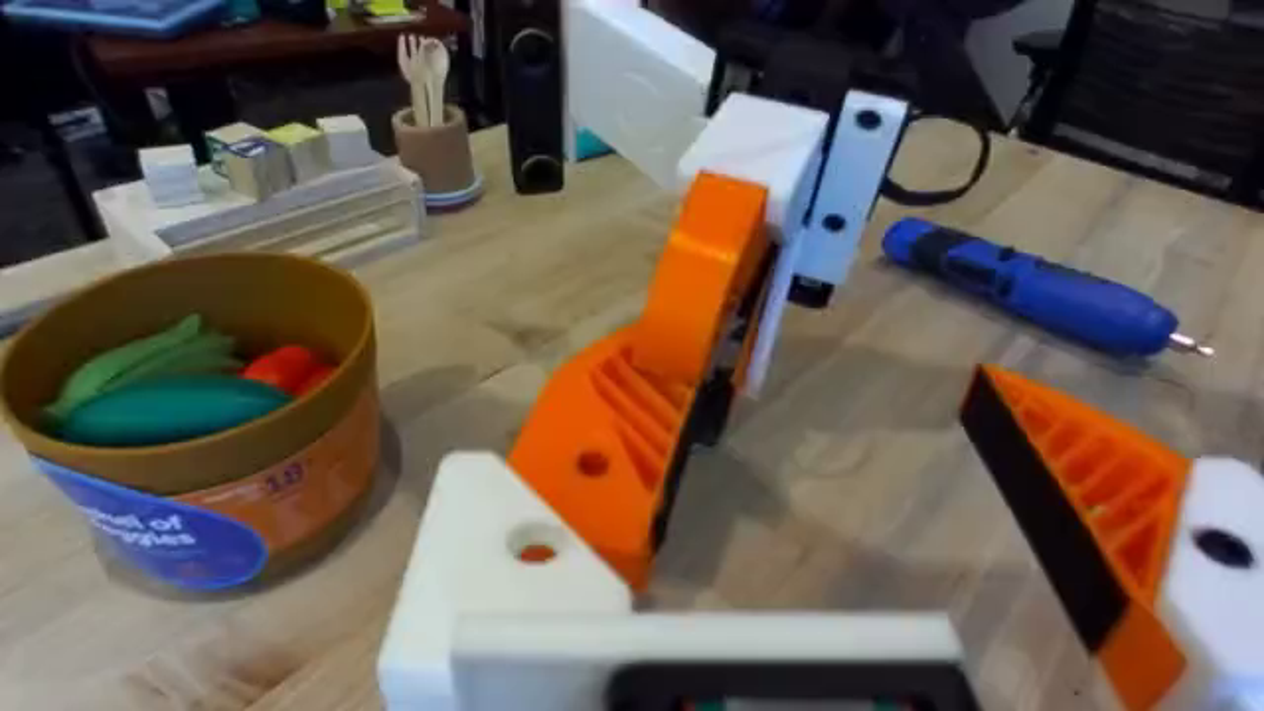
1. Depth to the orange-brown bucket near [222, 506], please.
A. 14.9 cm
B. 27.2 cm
B
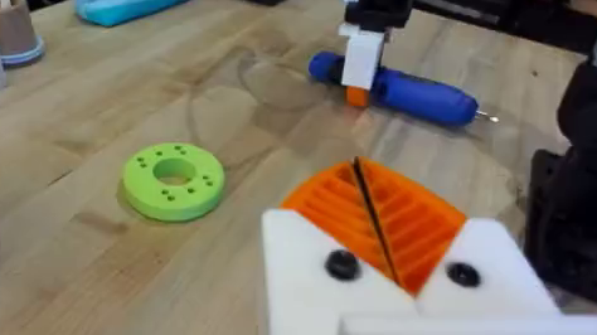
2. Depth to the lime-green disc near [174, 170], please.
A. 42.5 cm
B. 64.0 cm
A
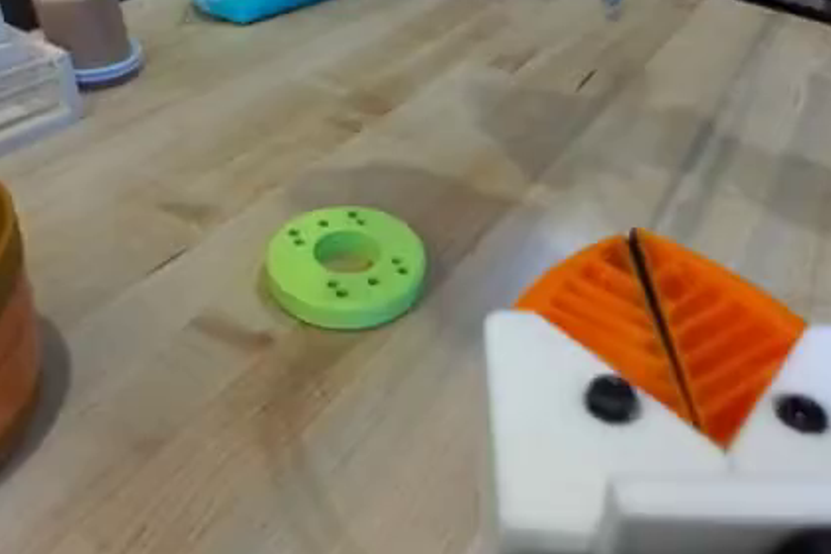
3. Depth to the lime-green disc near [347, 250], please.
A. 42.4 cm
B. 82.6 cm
A
